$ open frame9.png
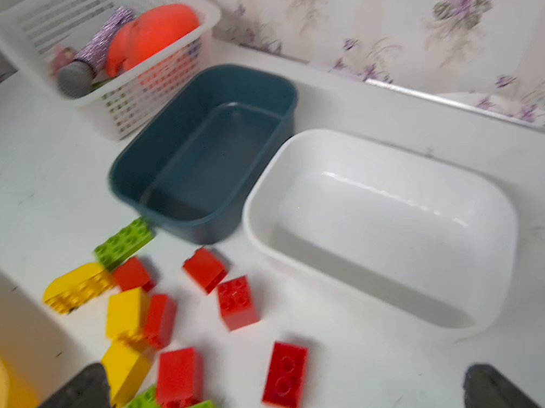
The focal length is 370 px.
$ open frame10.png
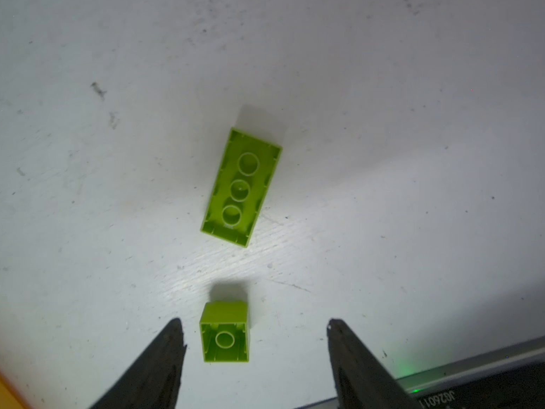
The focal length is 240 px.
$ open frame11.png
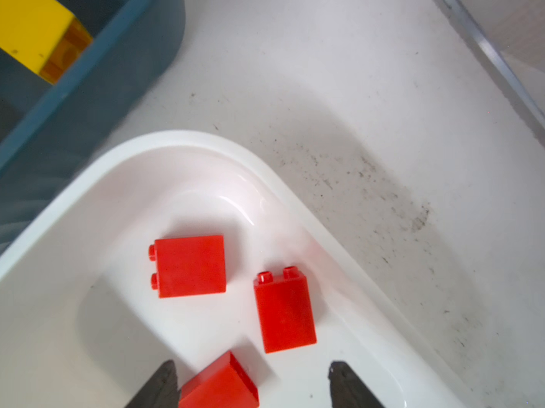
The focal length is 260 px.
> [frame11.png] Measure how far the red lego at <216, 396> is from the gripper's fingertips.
0.077 m.
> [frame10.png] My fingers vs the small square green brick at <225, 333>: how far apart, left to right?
0.019 m left.
